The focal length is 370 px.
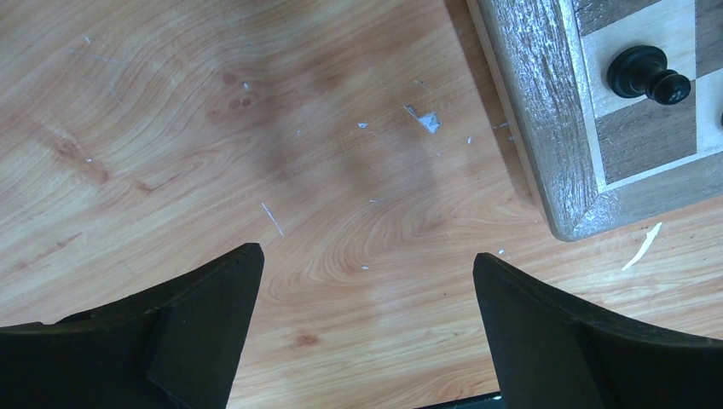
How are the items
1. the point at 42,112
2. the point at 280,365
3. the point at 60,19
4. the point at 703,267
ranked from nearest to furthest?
the point at 60,19, the point at 42,112, the point at 703,267, the point at 280,365

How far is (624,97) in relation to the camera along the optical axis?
0.117 m

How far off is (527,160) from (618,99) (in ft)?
0.115

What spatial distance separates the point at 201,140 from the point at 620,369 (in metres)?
0.170

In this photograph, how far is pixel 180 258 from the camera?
0.700 feet

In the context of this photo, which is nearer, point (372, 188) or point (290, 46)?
point (290, 46)

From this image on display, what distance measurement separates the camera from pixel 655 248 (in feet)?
0.632

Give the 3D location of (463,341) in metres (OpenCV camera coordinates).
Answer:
(0.064, 0.089, 0.246)

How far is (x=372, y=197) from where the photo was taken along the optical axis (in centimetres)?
18.2

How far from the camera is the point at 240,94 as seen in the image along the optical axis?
0.155 metres

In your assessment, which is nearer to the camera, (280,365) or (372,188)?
(372,188)

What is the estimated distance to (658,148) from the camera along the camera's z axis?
0.132 meters

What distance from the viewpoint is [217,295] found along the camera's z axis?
0.106m

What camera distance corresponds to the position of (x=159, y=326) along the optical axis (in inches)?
3.03

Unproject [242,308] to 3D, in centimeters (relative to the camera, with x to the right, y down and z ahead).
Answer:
(-4.4, 3.5, 12.8)

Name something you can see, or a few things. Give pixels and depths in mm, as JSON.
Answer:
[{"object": "white scrap", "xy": [643, 249], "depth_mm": 194}, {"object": "black pawn", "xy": [648, 75], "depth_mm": 106}]

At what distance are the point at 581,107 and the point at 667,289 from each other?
15.4cm

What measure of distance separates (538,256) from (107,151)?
0.225 m
